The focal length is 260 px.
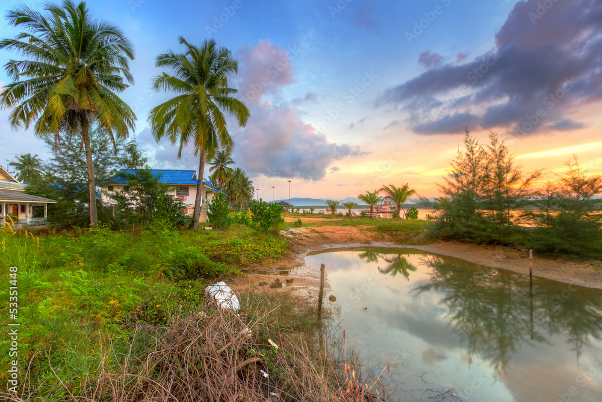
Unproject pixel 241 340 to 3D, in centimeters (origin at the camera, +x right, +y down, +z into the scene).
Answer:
(-81, 188, 349)

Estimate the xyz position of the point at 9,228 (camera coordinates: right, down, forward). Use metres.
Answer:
(-8.17, 0.76, 7.23)

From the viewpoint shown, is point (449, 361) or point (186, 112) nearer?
point (449, 361)

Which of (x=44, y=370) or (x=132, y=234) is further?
(x=132, y=234)

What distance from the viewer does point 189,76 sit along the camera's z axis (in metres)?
15.2

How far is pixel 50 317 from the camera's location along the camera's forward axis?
330 centimetres

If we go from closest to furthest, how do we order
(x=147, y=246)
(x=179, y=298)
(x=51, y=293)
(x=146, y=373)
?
(x=146, y=373)
(x=51, y=293)
(x=179, y=298)
(x=147, y=246)

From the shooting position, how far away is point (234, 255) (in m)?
10.7

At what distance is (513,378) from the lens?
474cm

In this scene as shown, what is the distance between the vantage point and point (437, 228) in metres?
18.0

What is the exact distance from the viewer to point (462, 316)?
7.41 m

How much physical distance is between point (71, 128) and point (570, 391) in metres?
19.9

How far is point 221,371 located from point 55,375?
1522 mm

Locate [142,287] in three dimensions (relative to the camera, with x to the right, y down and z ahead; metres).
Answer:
(-3.12, 1.70, 5.07)

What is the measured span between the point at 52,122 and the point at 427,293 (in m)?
17.0

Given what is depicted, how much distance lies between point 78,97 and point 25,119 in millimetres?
2640

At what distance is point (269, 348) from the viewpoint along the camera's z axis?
393 cm

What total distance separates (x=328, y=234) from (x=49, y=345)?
18.5 m

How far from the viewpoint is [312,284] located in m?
9.20

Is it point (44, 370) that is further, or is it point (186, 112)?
point (186, 112)

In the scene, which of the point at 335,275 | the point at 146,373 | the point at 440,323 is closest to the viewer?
the point at 146,373

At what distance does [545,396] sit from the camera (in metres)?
4.26

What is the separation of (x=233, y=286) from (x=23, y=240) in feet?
20.7
